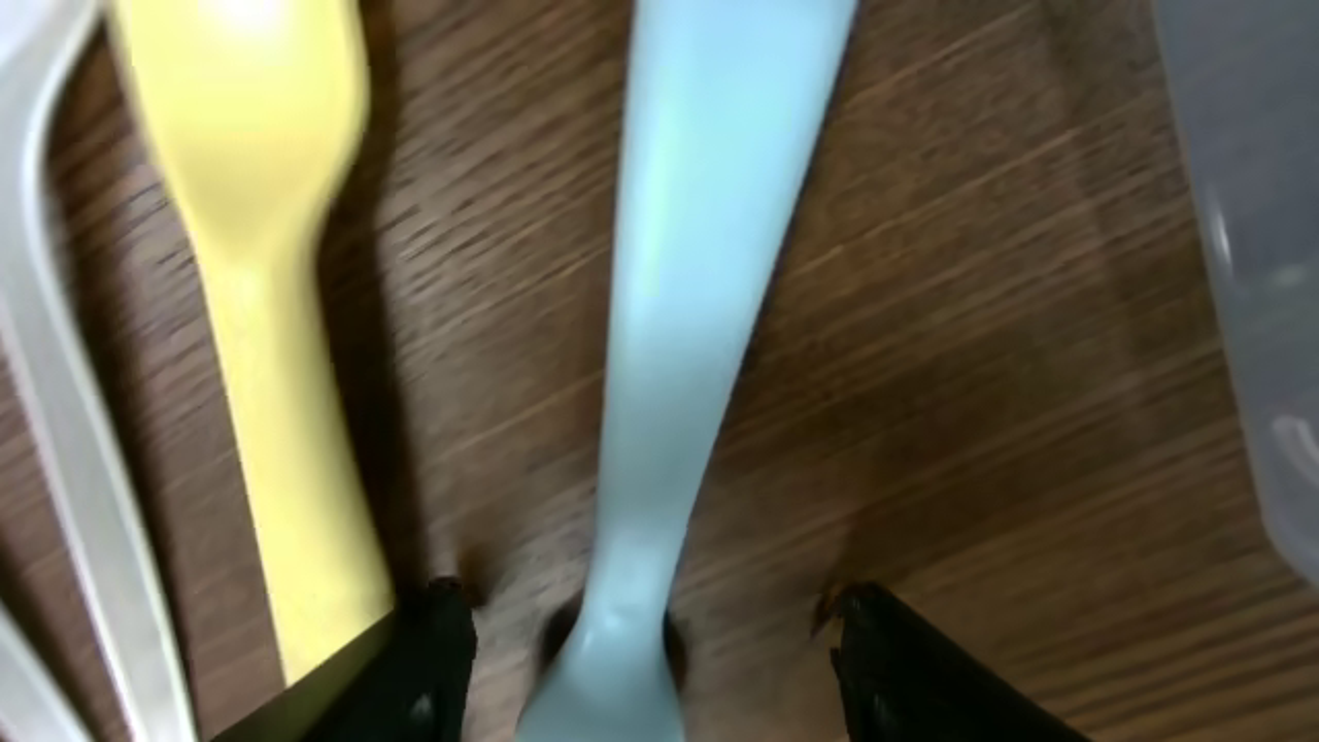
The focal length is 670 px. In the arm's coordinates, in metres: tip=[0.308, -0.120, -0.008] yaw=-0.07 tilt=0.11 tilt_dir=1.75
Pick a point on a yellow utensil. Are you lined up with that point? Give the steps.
Yellow utensil: pixel (271, 246)
Where the gripper would land: (653, 609)
Offset right in the picture ≈ -0.042 m
Offset up in the picture ≈ 0.052 m
Picture right, in the arm's axes = (cos(yaw), sin(yaw)) = (cos(-0.07), sin(-0.07)) = (0.998, -0.070)
Picture up, in the arm's axes = (-sin(yaw), cos(yaw)) = (0.070, 0.998)
Move = offset right · picture right + offset up · picture up = -0.042 · (0.998, -0.070) + 0.052 · (0.070, 0.998) = (-0.038, 0.055) m
Goal = tip + move = (0.308, -0.120) + (-0.038, 0.055) = (0.270, -0.065) m
Length of the move = √((-0.038)² + 0.055²) = 0.067 m
Lined up (within 0.02 m)? 0.067 ≥ 0.02, so no
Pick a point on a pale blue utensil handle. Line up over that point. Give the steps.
Pale blue utensil handle: pixel (691, 310)
Where the gripper would land: (653, 609)
Offset right in the picture ≈ 0.004 m
Offset up in the picture ≈ 0.044 m
Picture right, in the arm's axes = (cos(yaw), sin(yaw)) = (cos(-0.07), sin(-0.07)) = (0.998, -0.070)
Picture up, in the arm's axes = (-sin(yaw), cos(yaw)) = (0.070, 0.998)
Move = offset right · picture right + offset up · picture up = 0.004 · (0.998, -0.070) + 0.044 · (0.070, 0.998) = (0.007, 0.044) m
Goal = tip + move = (0.308, -0.120) + (0.007, 0.044) = (0.315, -0.076) m
Length of the move = √(0.007² + 0.044²) = 0.045 m
Lined up before the move (within 0.02 m)? 0.045 ≥ 0.02, so no
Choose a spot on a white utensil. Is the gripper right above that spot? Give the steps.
White utensil: pixel (75, 475)
Where the gripper would land: (653, 609)
Offset right in the picture ≈ -0.080 m
Offset up in the picture ≈ 0.018 m
Picture right, in the arm's axes = (cos(yaw), sin(yaw)) = (cos(-0.07), sin(-0.07)) = (0.998, -0.070)
Picture up, in the arm's axes = (-sin(yaw), cos(yaw)) = (0.070, 0.998)
Move = offset right · picture right + offset up · picture up = -0.080 · (0.998, -0.070) + 0.018 · (0.070, 0.998) = (-0.079, 0.024) m
Goal = tip + move = (0.308, -0.120) + (-0.079, 0.024) = (0.229, -0.096) m
Length of the move = √((-0.079)² + 0.024²) = 0.083 m
Lined up (within 0.02 m)? 0.083 ≥ 0.02, so no
